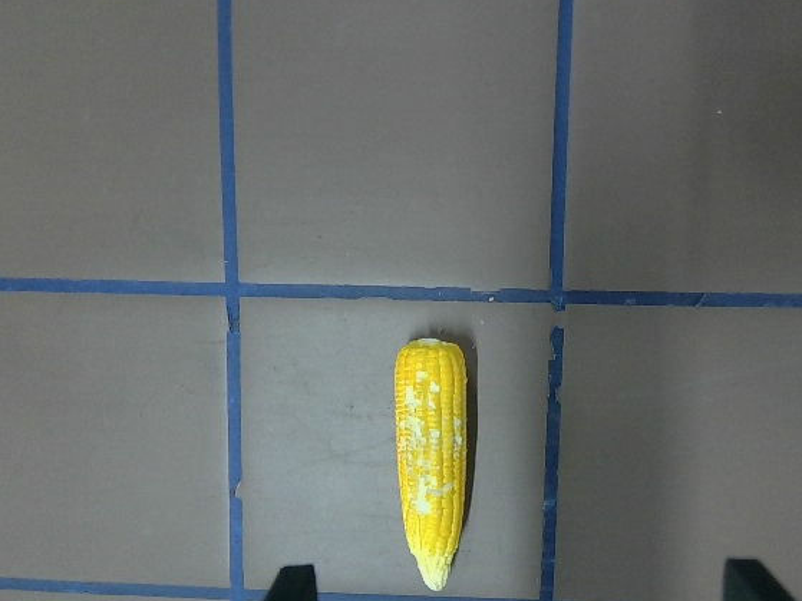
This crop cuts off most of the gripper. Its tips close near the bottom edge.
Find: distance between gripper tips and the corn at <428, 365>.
~34.5 cm

